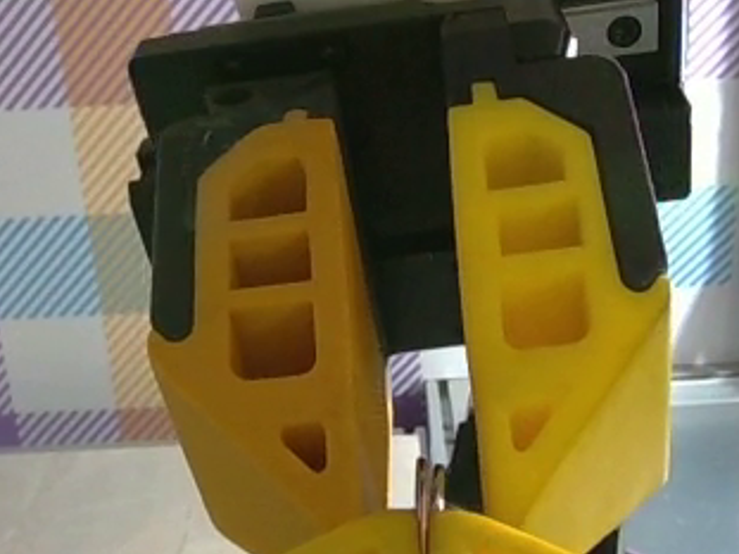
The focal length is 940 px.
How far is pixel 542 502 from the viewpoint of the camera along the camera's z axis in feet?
0.324

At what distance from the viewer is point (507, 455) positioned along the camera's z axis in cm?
10.1

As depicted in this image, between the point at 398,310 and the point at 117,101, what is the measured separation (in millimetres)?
599

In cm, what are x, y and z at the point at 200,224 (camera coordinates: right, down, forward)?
(-2.3, -0.7, 12.8)

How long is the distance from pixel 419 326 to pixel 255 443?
72 millimetres

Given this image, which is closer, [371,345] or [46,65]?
[371,345]

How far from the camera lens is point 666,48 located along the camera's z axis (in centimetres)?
16.4

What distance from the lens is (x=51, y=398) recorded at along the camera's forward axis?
0.821 metres

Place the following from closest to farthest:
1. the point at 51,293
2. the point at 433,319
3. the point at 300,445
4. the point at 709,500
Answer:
the point at 300,445 → the point at 433,319 → the point at 709,500 → the point at 51,293

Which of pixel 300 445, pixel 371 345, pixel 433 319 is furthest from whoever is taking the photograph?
pixel 433 319

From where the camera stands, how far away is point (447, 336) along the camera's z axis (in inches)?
6.93

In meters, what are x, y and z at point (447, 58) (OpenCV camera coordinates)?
(0.012, -0.033, 0.140)

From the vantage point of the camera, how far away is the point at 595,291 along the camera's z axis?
112 millimetres

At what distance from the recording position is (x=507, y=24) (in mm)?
141

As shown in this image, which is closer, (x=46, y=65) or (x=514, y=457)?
(x=514, y=457)

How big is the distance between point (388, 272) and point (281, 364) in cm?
5.1

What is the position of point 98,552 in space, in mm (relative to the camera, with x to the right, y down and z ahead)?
(-175, 178, 627)

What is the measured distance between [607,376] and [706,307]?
0.719m

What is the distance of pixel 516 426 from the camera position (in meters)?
0.105

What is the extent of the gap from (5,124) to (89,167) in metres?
0.070

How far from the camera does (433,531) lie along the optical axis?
8.6cm

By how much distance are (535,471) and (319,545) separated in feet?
0.088

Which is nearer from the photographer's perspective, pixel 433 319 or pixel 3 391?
pixel 433 319
